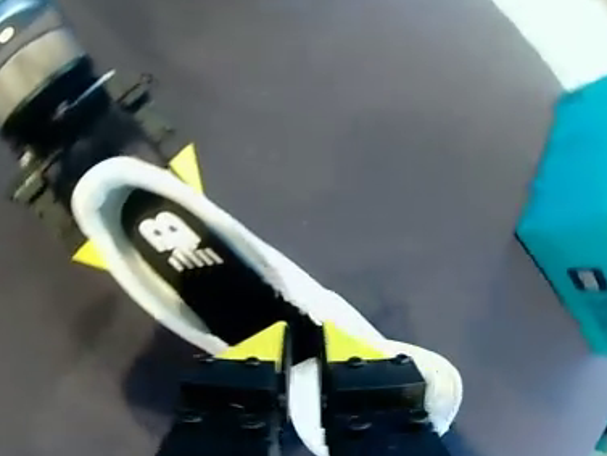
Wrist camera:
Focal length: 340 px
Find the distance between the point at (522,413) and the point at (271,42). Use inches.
The distance is about 22.6 inches.
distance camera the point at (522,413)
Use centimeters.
Roughly 36.0 centimeters.
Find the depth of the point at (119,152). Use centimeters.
I'd estimate 25.6 centimeters.
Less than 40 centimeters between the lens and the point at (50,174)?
yes
